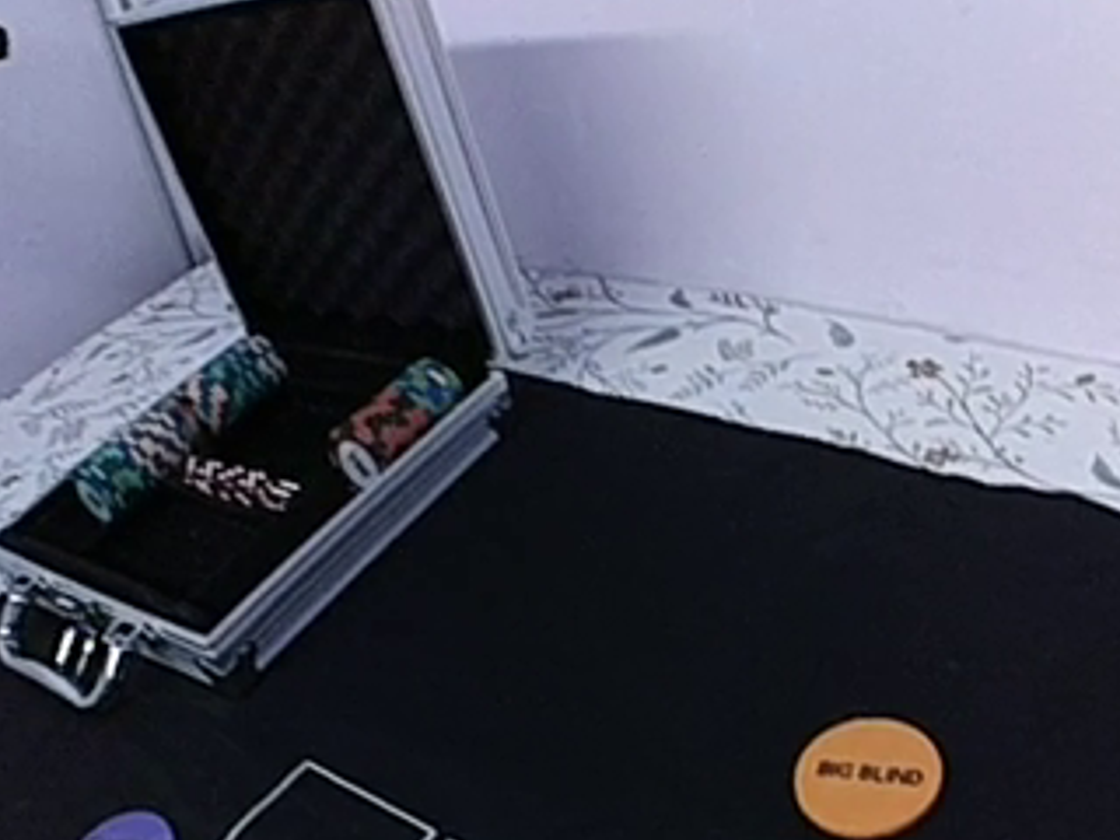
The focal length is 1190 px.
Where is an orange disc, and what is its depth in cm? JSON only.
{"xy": [869, 775], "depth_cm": 38.2}
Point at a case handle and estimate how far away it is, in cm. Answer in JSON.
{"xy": [82, 670], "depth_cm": 48.6}
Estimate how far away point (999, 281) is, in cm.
55.8
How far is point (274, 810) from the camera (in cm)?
41.5
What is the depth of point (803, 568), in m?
0.469
